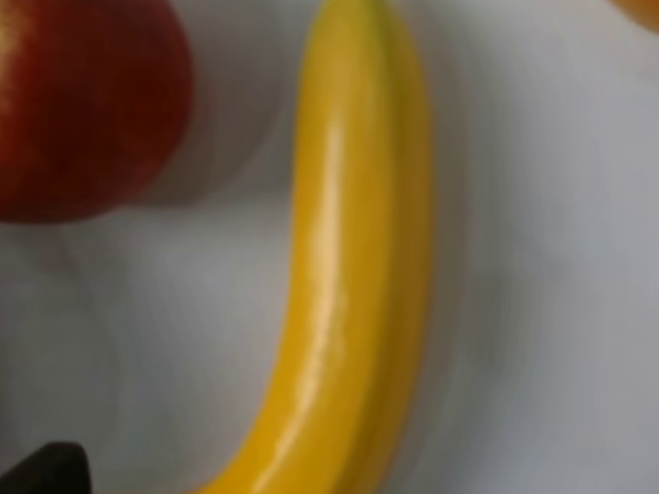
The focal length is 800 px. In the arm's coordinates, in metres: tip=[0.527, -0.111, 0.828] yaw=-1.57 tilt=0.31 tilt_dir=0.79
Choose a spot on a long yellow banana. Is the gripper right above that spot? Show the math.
Long yellow banana: pixel (310, 465)
Spot straight below the gripper: (477, 307)
Gap right in the picture ≈ -0.037 m
Gap up in the picture ≈ -0.031 m
Picture right, in the arm's axes = (cos(yaw), sin(yaw)) = (cos(-1.57), sin(-1.57)) = (0.001, -1.000)
Picture up, in the arm's axes = (-sin(yaw), cos(yaw)) = (1.000, 0.001)
Move = gap right * picture right + gap up * picture up = -0.037 * (0.001, -1.000) + (-0.031) * (1.000, 0.001) = (-0.031, 0.037) m
Goal = tip + move = (0.527, -0.111) + (-0.031, 0.037) = (0.496, -0.074) m
Length of the move = sqrt((-0.031)^2 + 0.037^2) = 0.048 m
Lined up (within 0.02 m)? 0.048 >= 0.02, so no
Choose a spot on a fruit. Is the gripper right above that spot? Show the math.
Fruit: pixel (75, 77)
Spot straight below the gripper: (477, 307)
Gap right in the picture ≈ -0.084 m
Gap up in the picture ≈ 0.060 m
Picture right, in the arm's axes = (cos(yaw), sin(yaw)) = (cos(-1.57), sin(-1.57)) = (0.001, -1.000)
Picture up, in the arm's axes = (-sin(yaw), cos(yaw)) = (1.000, 0.001)
Move = gap right * picture right + gap up * picture up = -0.084 * (0.001, -1.000) + 0.060 * (1.000, 0.001) = (0.060, 0.084) m
Goal = tip + move = (0.527, -0.111) + (0.060, 0.084) = (0.587, -0.027) m
Length of the move = sqrt(0.060^2 + 0.084^2) = 0.103 m
Lined up (within 0.02 m)? 0.103 >= 0.02, so no
